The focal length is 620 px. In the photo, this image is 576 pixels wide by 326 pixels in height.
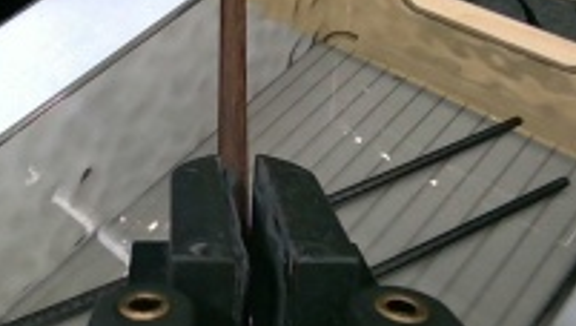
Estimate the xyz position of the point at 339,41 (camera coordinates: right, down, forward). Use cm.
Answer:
(2.5, -6.3, 33.0)

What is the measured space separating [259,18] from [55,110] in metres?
0.110

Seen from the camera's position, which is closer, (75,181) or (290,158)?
(75,181)

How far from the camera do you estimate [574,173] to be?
0.275m

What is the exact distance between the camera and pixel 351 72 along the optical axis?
0.314 metres

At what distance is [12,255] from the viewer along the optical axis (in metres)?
0.220

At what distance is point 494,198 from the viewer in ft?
0.878

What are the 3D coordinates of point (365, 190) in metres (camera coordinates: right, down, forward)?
(0.030, 0.011, 0.267)

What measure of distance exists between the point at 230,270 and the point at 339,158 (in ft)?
0.682

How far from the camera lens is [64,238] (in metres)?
0.240

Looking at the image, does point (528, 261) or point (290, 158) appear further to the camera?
point (290, 158)

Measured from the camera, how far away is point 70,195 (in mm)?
231

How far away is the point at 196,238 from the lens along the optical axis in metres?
0.078

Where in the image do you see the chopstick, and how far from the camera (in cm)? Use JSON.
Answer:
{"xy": [230, 1], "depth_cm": 13.3}

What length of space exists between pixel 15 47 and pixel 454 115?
9.18 inches

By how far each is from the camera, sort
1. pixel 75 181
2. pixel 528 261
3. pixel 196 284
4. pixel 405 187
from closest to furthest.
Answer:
pixel 196 284 < pixel 75 181 < pixel 528 261 < pixel 405 187

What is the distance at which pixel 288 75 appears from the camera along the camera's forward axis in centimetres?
31.4

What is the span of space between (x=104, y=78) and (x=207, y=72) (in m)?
0.060

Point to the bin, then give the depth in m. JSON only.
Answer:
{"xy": [568, 61], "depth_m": 0.274}
